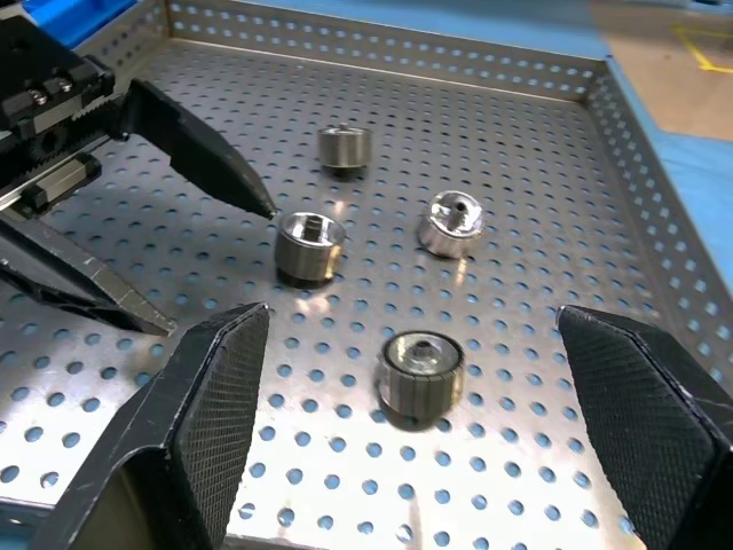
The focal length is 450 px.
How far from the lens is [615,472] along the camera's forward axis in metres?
0.079

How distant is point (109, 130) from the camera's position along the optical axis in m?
0.189

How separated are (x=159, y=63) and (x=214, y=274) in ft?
0.814

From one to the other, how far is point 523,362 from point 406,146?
0.190 meters

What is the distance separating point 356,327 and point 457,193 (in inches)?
3.97

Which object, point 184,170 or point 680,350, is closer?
point 680,350

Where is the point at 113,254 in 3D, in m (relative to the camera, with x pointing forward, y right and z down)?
(0.243, -0.134, -0.012)

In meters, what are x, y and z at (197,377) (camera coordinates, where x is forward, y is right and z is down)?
(0.069, -0.025, 0.016)

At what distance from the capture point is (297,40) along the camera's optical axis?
414mm

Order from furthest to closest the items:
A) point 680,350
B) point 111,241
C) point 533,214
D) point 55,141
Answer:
point 533,214 > point 111,241 > point 55,141 > point 680,350

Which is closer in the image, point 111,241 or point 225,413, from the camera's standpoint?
point 225,413

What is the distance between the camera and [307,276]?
23.8 centimetres

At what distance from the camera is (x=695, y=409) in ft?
0.204

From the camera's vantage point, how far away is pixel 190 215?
27.0cm

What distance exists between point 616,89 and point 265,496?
412 mm

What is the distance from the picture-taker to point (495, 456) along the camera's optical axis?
194mm

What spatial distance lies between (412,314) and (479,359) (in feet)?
0.134

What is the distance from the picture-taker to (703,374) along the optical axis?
69mm

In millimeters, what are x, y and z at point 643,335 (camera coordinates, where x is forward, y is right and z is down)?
(78, 49, 10)

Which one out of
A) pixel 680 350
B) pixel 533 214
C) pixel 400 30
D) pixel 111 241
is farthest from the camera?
pixel 400 30

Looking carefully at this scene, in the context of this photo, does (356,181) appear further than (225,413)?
Yes

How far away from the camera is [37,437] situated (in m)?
0.178

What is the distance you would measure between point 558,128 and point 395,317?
0.260m
